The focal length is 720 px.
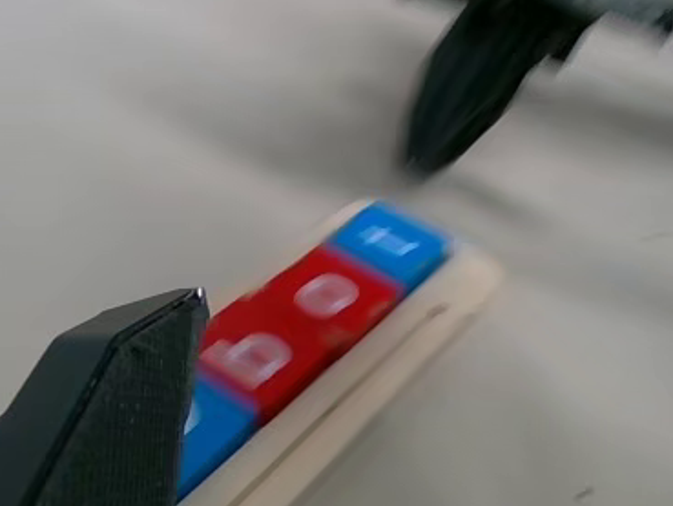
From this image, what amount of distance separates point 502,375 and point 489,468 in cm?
3.5

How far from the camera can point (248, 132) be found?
29.4 cm

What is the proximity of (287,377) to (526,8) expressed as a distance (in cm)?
15.8

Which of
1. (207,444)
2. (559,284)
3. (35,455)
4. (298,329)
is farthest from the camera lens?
(559,284)

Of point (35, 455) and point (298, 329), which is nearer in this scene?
point (35, 455)

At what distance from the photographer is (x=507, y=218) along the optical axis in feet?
0.91

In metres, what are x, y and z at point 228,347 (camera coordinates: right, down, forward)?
(-0.027, 0.024, 0.185)

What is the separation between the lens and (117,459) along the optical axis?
0.07 m

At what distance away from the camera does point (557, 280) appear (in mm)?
247

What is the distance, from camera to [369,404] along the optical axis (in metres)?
0.19

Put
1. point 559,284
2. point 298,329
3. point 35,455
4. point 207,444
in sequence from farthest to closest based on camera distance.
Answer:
point 559,284 > point 298,329 > point 207,444 > point 35,455

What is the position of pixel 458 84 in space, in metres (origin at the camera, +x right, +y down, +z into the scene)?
(0.045, -0.061, 0.261)

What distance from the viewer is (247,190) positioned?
0.26 m

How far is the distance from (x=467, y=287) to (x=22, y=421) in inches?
6.98

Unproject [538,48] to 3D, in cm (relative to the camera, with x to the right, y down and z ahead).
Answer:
(7.4, -7.4, 25.7)

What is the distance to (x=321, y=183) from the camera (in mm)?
272

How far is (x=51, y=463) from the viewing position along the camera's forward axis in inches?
2.46

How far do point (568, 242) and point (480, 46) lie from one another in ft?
0.26

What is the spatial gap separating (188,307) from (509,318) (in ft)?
0.49

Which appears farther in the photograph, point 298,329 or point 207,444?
point 298,329

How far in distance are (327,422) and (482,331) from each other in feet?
0.21

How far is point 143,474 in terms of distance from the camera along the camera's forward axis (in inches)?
3.15

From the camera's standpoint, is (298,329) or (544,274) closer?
(298,329)
